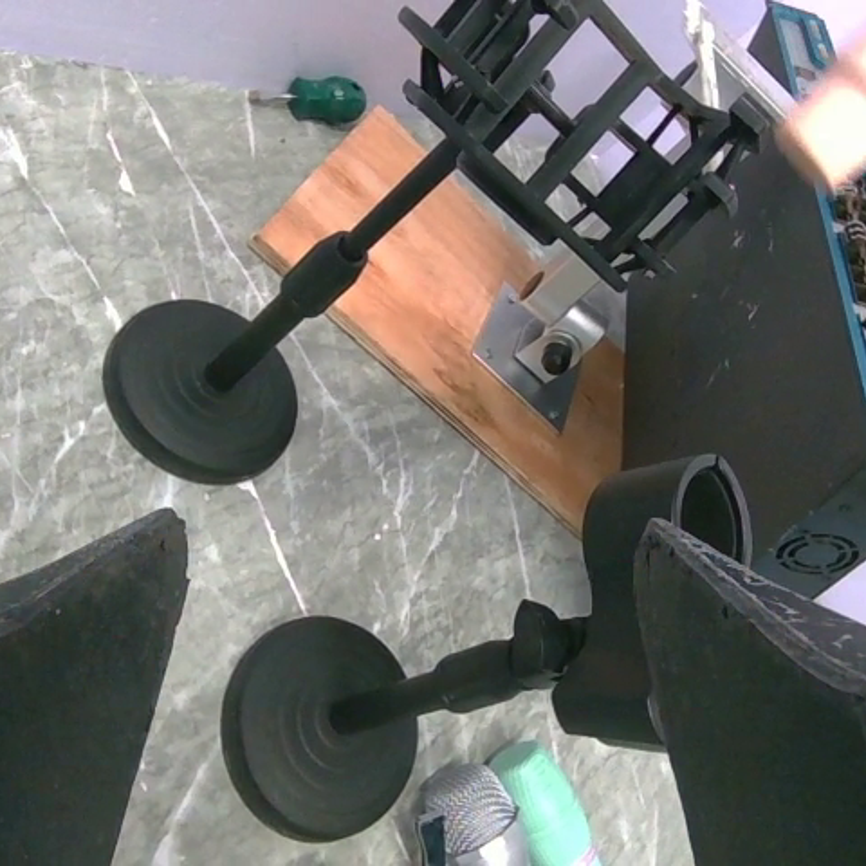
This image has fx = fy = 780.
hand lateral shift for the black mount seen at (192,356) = left: 0.132m
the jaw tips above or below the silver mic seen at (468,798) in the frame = above
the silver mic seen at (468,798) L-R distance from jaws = right: 0.019m
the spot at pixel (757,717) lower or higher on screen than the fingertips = lower
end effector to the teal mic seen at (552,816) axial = 0.027m
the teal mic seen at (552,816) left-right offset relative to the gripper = right: 0.067m
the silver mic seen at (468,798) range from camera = 0.394m
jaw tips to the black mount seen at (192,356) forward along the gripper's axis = 0.220m
